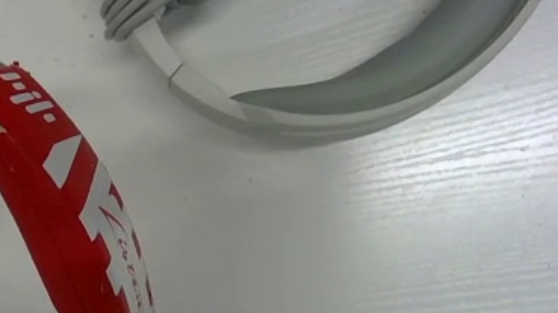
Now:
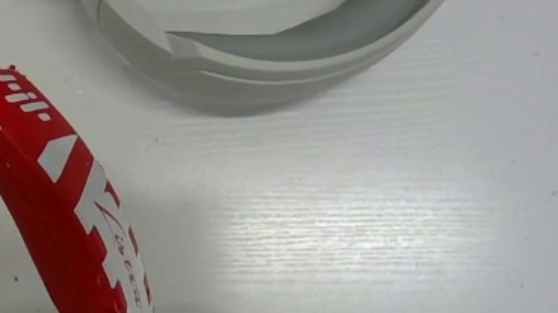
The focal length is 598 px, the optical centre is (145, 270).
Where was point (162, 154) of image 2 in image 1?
[258, 193]
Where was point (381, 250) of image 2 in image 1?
[506, 256]
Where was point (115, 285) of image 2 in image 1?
moved
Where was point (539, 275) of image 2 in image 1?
out of view
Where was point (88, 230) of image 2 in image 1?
moved
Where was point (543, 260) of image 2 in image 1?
out of view
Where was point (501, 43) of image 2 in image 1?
out of view
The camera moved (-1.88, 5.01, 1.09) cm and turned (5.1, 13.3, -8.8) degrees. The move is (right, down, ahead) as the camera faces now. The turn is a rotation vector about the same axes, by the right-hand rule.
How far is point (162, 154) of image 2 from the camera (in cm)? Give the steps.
In image 1: (258, 193)
Lens distortion: small
With the camera's turn undone = (258, 193) rotated by (-5.1, -13.3, 8.8) degrees = (124, 255)
Parallax in y = 255 − 154 = 101 px
Pixels from centre = 255 − 270 = -15 px
Depth = (focal length × move down − pixels from centre × move ahead) ÷ parallax = (598 × 5.01 − (-15) × 1.09) ÷ 101 = (2995.98 − (-16.35)) ÷ 101 = 3012.33 ÷ 101 = 29.8 cm
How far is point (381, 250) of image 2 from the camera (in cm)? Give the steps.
In image 1: (506, 256)
Lens distortion: small
With the camera's turn undone = (506, 256) rotated by (-5.1, -13.3, 8.8) degrees = (333, 348)
Parallax in y = 348 − 250 = 98 px
Pixels from centre = 348 − 270 = 78 px
Depth = (focal length × move down − pixels from centre × move ahead) ÷ parallax = (598 × 5.01 − 78 × 1.09) ÷ 98 = (2995.98 − 85.02) ÷ 98 = 2910.96 ÷ 98 = 29.7 cm
